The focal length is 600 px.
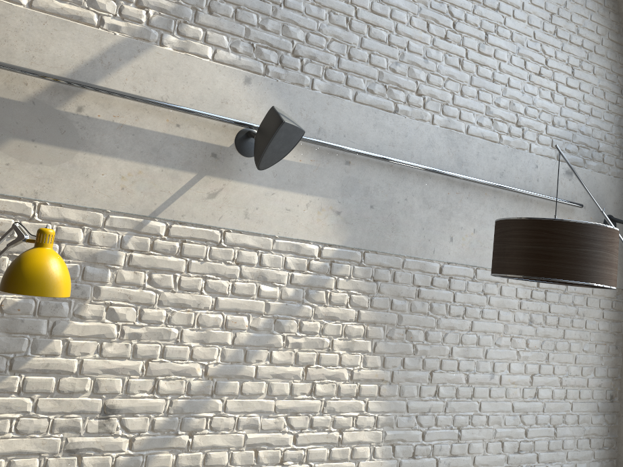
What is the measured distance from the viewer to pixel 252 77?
2906 millimetres

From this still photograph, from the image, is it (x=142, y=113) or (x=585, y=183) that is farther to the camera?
(x=585, y=183)

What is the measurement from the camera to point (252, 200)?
9.54 ft

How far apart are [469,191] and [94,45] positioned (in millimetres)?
2243

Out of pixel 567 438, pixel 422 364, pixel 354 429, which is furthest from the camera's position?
pixel 567 438

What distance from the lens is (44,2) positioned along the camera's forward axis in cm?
244

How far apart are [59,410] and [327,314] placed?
4.31ft

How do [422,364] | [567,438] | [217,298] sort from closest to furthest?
[217,298]
[422,364]
[567,438]

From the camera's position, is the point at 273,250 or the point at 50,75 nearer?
the point at 50,75

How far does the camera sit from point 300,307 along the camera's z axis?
9.97 feet

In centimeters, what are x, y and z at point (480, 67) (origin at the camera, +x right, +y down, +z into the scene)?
(105, -103, 365)

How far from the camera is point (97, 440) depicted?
2.57m

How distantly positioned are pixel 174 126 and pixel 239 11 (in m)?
0.68

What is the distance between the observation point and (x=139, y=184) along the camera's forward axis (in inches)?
104

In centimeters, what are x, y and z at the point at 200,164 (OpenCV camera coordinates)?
(-52, -32, 278)

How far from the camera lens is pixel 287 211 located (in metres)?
3.00

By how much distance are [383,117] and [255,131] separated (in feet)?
2.60

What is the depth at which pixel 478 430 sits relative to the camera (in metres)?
3.63

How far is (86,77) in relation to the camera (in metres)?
2.53

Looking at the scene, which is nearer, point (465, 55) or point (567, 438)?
point (465, 55)

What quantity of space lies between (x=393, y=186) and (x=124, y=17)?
64.4 inches

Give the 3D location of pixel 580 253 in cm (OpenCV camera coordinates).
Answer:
(117, 9, 262)

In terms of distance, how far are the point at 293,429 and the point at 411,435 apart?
0.74 m
